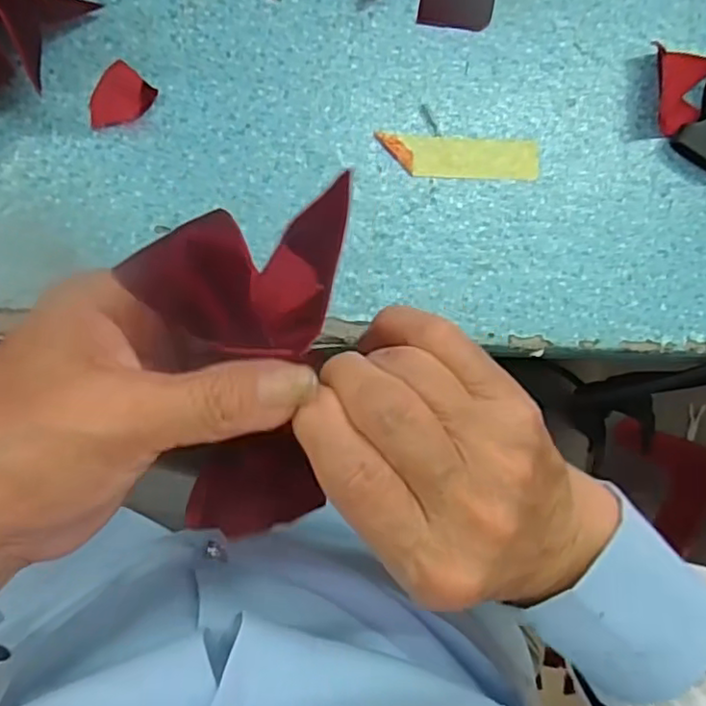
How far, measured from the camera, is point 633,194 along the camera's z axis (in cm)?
29.2

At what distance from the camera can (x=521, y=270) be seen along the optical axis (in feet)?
0.931

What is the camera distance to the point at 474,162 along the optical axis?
0.282m

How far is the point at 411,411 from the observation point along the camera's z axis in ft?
0.584

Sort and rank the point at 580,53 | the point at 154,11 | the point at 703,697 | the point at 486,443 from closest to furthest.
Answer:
the point at 486,443 < the point at 703,697 < the point at 154,11 < the point at 580,53

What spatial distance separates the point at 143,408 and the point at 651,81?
267 mm

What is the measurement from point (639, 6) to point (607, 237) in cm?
10.9

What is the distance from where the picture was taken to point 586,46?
0.952ft

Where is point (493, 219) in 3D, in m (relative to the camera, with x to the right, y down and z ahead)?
(0.062, -0.059, 0.282)

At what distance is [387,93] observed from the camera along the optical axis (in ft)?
0.907

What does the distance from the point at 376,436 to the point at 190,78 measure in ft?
0.583

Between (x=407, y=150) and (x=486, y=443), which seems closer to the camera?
(x=486, y=443)

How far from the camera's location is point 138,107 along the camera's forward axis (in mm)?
260

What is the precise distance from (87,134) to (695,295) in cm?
27.6

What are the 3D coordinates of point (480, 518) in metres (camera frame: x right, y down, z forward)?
(0.036, 0.046, 0.179)

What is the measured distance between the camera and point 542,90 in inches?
11.29

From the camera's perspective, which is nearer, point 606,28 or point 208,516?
point 208,516

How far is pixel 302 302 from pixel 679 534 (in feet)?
2.761

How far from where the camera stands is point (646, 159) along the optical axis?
294mm

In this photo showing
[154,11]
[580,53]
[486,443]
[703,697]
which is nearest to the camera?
[486,443]

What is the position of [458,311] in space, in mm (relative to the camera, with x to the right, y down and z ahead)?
(46, -18, 279)

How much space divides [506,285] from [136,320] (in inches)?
6.31
